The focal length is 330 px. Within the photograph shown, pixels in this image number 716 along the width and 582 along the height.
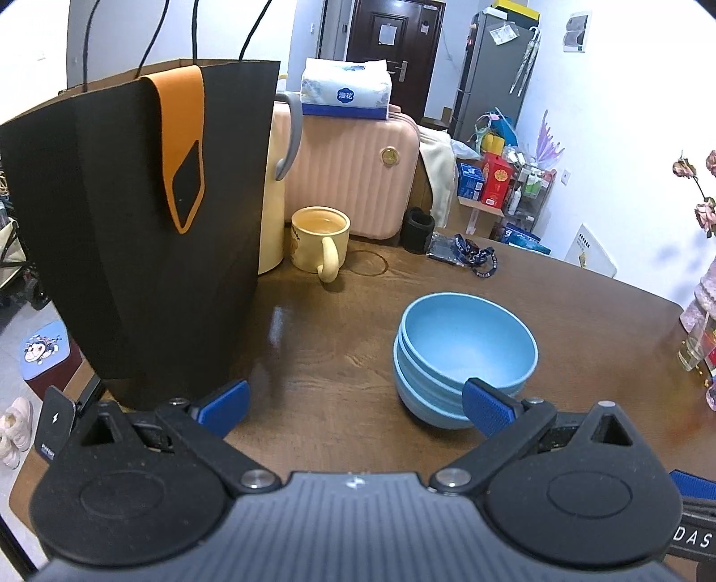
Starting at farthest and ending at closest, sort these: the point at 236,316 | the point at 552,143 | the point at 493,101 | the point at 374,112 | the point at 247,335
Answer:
1. the point at 493,101
2. the point at 552,143
3. the point at 374,112
4. the point at 247,335
5. the point at 236,316

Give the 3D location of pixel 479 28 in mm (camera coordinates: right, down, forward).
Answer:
(1062, -2340, 2037)

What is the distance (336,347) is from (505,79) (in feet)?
10.042

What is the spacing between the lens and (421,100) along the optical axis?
13.256 feet

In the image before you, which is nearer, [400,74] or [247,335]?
[247,335]

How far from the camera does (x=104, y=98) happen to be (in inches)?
4.61

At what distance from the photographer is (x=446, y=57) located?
3.569m

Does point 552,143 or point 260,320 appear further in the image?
point 552,143

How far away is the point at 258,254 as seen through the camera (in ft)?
1.516

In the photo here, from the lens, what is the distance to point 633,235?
103.5 centimetres

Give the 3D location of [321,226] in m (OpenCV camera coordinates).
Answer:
(-0.061, -0.126, 0.568)

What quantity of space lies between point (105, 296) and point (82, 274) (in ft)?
0.083

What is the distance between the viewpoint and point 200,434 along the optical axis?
0.242ft

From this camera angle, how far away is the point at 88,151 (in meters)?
0.133

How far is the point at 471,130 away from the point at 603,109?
1.582 meters

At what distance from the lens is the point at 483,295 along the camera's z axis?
0.569 meters

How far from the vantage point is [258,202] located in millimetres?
395

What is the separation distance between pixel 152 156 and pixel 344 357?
1.080 ft

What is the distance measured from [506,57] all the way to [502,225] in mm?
1681

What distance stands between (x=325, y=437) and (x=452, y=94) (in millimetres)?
4864

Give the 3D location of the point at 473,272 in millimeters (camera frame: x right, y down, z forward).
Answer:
(226, -51, 619)

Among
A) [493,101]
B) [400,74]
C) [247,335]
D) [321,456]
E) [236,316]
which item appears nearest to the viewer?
[321,456]
